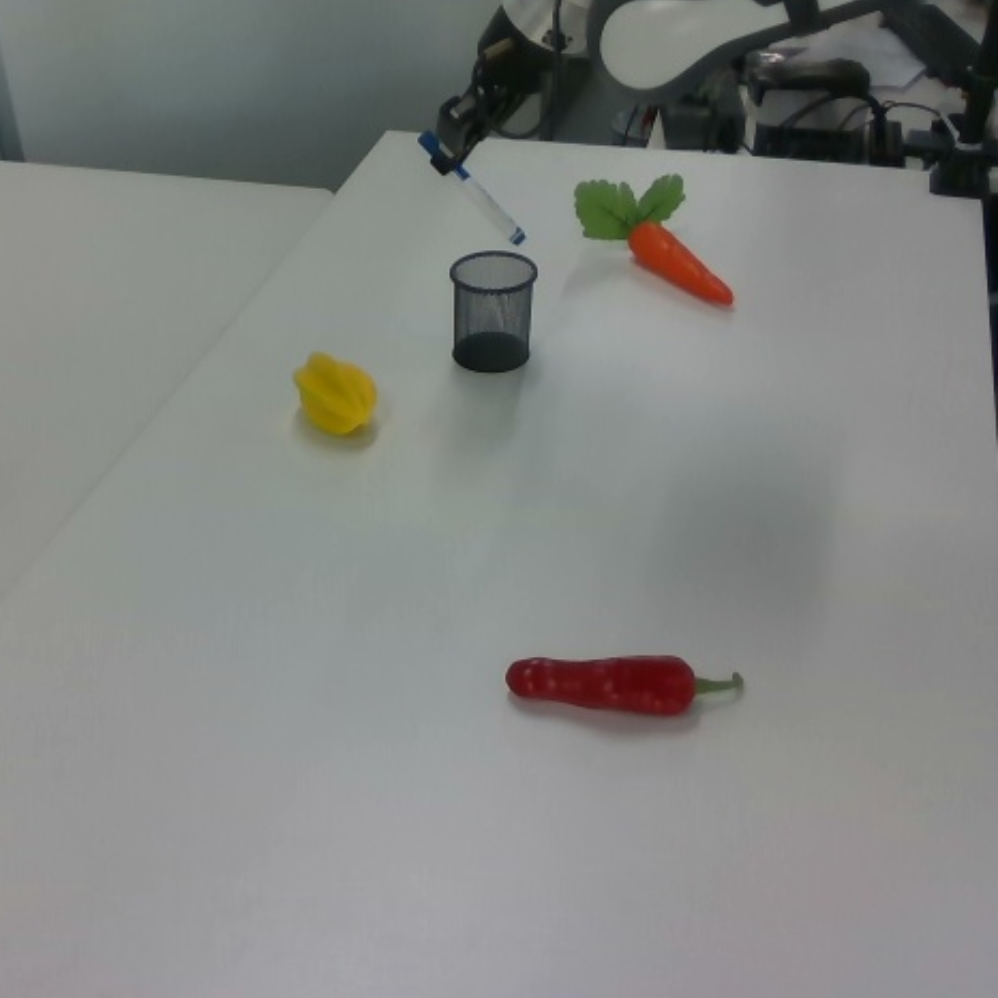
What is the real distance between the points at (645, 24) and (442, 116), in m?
0.256
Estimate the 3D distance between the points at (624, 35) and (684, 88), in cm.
6.3
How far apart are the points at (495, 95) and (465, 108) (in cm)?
3.1
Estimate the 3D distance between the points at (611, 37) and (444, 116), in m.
0.225
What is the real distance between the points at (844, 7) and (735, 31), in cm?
7.3
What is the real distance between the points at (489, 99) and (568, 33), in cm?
9.9
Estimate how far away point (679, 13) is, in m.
0.943
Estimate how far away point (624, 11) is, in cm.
96.0
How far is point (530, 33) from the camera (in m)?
1.096
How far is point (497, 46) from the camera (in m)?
1.129
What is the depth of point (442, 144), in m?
1.235
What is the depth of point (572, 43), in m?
1.100
